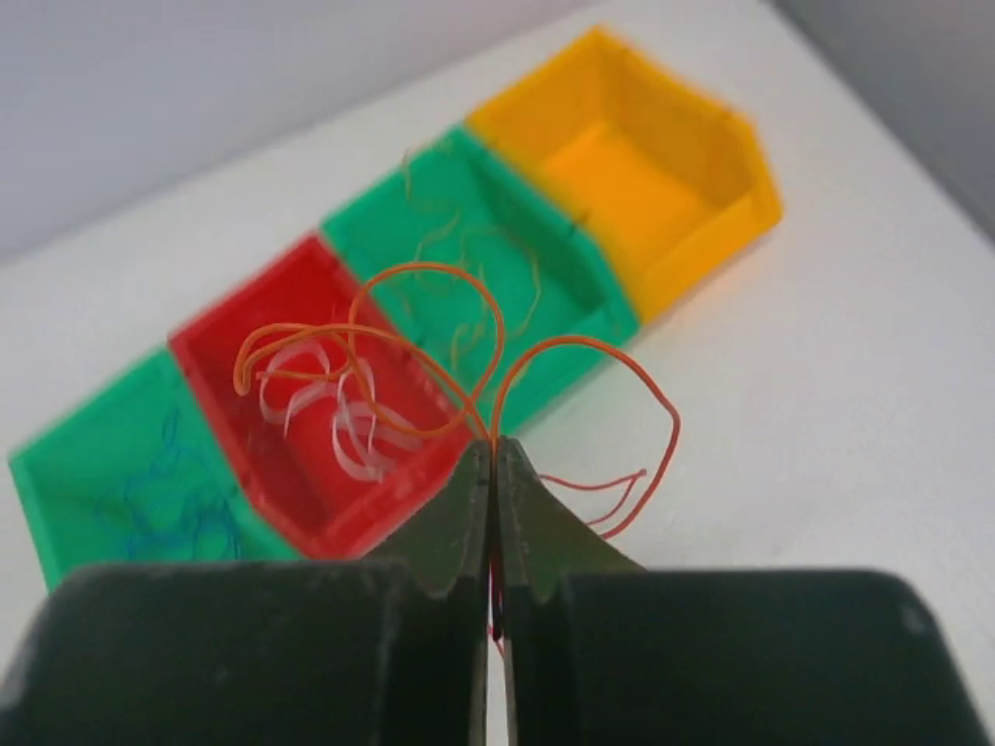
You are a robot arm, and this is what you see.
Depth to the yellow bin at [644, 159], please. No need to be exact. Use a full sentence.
The yellow bin at [644, 159] appears at a camera distance of 45 cm.
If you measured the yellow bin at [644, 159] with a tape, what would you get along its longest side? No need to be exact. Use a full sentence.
Taking its longest dimension, the yellow bin at [644, 159] measures about 18 cm.
